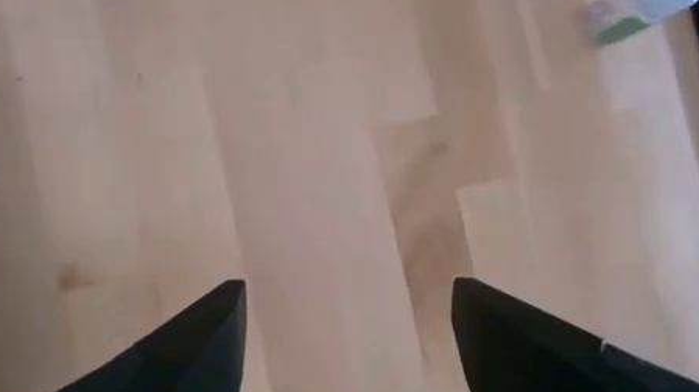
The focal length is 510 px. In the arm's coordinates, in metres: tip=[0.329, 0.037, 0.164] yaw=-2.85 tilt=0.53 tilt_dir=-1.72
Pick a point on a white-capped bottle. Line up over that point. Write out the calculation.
White-capped bottle: at (645, 0)
Where the gripper would land: (242, 287)
Offset right in the image ≈ 0.247 m
Offset up in the image ≈ 0.181 m
Image right, in the arm's axes = (cos(yaw), sin(yaw)) = (cos(-2.85), sin(-2.85)) = (-0.958, -0.287)
Image up, in the arm's axes = (-sin(yaw), cos(yaw)) = (0.287, -0.958)
Move = offset right * image right + offset up * image up = 0.247 * (-0.958, -0.287) + 0.181 * (0.287, -0.958) = (-0.185, -0.244) m
New position = tip + move = (0.329, 0.037) + (-0.185, -0.244) = (0.144, -0.207) m
Length of the move = sqrt((-0.185)^2 + (-0.244)^2) = 0.306 m
Lined up already (within 0.02 m)? 0.306 >= 0.02, so no
